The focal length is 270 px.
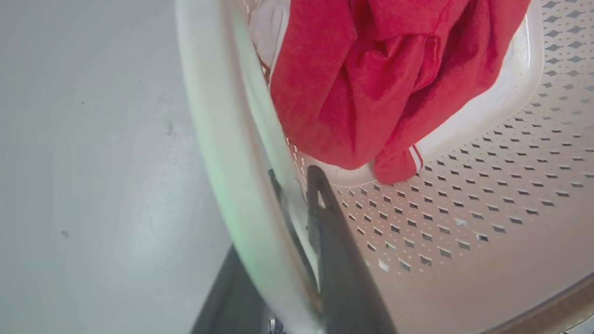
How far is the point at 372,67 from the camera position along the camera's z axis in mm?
184

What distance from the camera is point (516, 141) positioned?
0.265 meters

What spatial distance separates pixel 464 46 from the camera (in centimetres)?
19.5

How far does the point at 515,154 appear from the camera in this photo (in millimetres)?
253

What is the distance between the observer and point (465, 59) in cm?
19.8

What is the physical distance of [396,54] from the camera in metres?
0.188
